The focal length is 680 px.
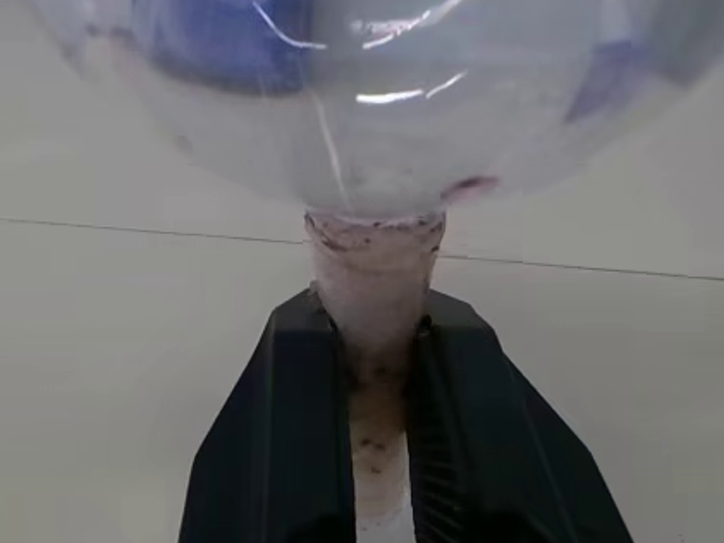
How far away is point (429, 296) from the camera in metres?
0.088

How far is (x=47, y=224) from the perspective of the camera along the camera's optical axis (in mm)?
200

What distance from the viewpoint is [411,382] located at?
84mm

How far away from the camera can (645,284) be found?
0.636ft

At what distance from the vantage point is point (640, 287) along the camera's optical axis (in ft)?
0.633

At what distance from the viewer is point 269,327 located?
7.9cm

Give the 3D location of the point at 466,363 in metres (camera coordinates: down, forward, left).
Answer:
(0.010, 0.076, -0.011)

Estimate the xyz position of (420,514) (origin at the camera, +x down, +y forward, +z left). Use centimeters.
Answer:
(2.7, 7.7, -0.6)

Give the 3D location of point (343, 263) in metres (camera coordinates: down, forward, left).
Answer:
(-0.001, 0.074, 0.002)

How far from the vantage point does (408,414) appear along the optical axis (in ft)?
0.280

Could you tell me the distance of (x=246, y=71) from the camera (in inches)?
3.53

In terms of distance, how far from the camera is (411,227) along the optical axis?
7.1 cm
